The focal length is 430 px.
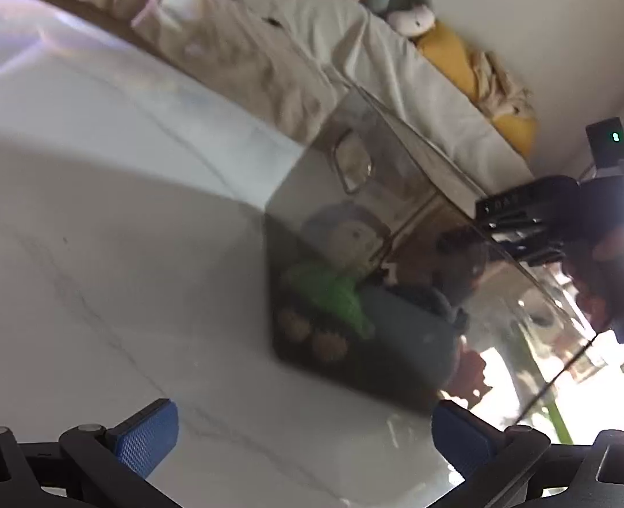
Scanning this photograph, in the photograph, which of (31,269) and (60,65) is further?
(60,65)

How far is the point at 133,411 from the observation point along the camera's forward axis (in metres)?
0.185

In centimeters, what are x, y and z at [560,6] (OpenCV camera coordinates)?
(121.1, -125.5, 160.4)

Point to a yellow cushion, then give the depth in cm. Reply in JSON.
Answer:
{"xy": [451, 56], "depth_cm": 160.4}

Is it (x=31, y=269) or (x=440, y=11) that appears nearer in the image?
(x=31, y=269)

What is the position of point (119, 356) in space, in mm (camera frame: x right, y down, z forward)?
(-100, 51, 202)

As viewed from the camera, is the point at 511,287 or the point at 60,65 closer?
the point at 511,287

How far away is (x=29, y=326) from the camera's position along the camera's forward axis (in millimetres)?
176

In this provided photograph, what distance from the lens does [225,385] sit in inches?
9.35

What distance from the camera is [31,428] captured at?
14.3cm

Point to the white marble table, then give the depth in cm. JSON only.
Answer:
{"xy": [43, 236], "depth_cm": 22.0}

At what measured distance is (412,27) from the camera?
1557 millimetres

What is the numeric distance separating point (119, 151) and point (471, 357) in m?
0.323

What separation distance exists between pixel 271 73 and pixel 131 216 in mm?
792

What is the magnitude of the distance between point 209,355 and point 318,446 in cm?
8.8

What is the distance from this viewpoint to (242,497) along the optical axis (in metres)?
0.189

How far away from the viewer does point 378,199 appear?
0.866 ft

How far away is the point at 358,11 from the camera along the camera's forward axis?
145.1 centimetres

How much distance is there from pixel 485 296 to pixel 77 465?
0.783ft
